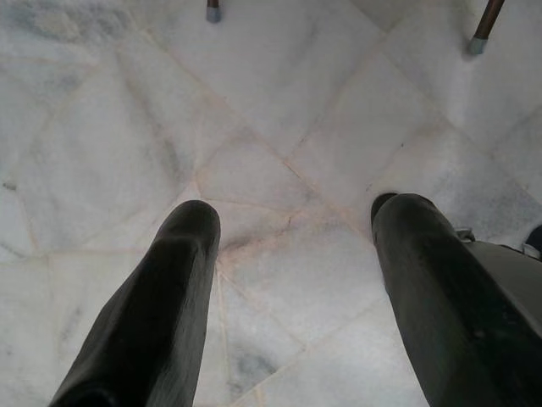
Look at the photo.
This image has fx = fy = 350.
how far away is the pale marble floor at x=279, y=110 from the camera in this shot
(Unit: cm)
That's 59.9 centimeters.
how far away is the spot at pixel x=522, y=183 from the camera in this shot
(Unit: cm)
That's 55.6 centimeters.
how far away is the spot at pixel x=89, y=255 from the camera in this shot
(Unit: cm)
That's 66.4 centimeters.
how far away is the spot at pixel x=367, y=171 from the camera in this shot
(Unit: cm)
That's 58.1 centimeters.
